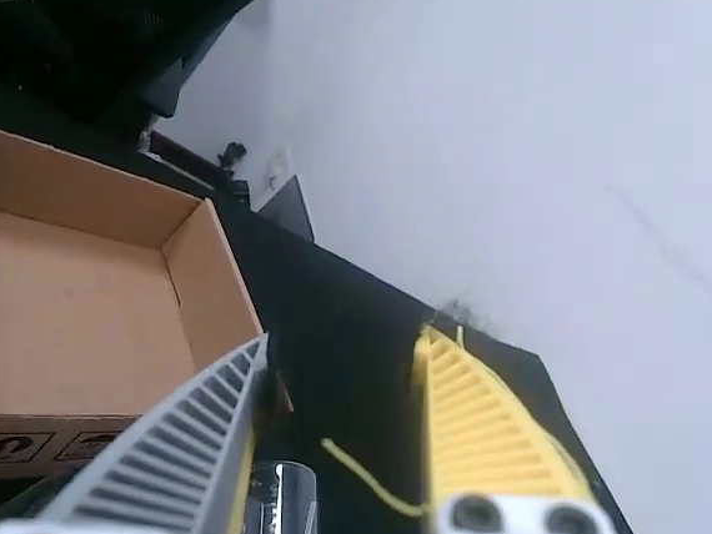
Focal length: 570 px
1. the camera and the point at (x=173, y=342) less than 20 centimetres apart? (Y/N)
N
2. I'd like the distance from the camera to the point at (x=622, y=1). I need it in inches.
32 inches
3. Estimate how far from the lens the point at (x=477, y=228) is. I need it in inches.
37 inches
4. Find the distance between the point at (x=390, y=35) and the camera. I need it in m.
1.29 metres
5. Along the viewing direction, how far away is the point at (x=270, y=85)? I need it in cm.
174 centimetres
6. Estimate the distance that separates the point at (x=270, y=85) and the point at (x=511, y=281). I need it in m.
1.16 metres
